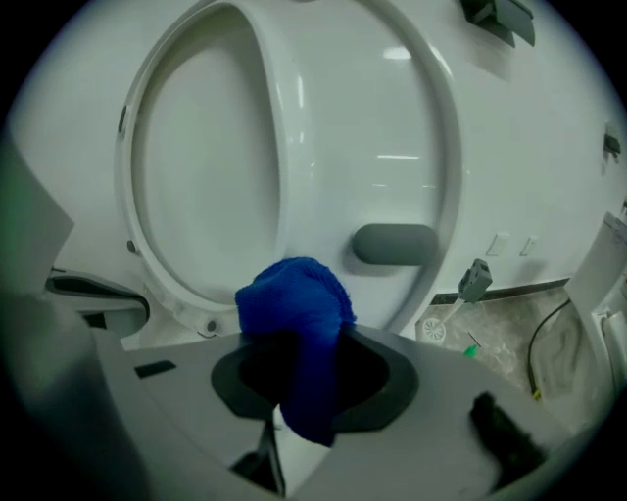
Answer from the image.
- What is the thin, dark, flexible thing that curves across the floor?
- A cable or hose
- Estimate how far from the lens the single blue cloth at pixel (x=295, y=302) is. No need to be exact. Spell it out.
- nine centimetres
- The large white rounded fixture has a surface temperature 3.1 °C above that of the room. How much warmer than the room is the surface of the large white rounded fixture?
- Its surface is 3.1 °C warmer than the room.
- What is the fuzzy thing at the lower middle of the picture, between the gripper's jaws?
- A blue cloth
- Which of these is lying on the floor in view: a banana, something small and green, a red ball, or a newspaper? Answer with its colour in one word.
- Green
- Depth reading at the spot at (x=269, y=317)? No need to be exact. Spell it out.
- nine centimetres
